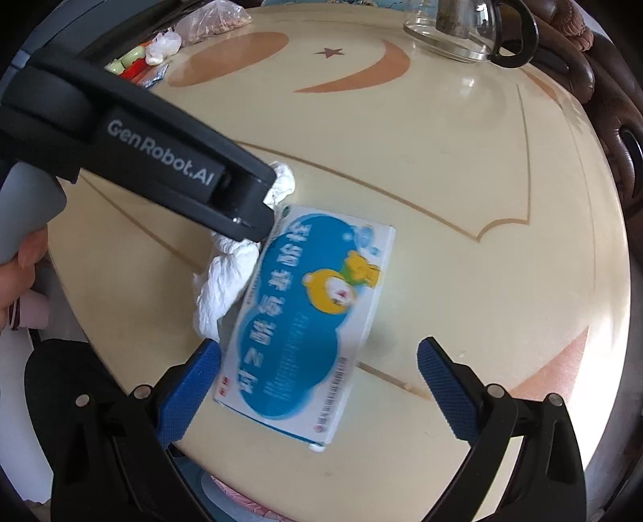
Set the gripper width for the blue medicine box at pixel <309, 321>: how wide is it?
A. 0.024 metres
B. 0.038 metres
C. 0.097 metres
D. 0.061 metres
D
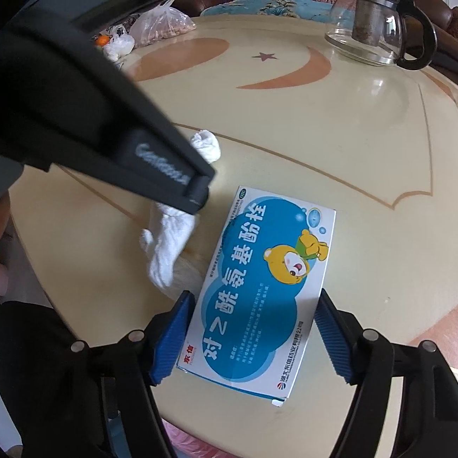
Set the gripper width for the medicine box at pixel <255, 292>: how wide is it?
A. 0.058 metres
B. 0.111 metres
A
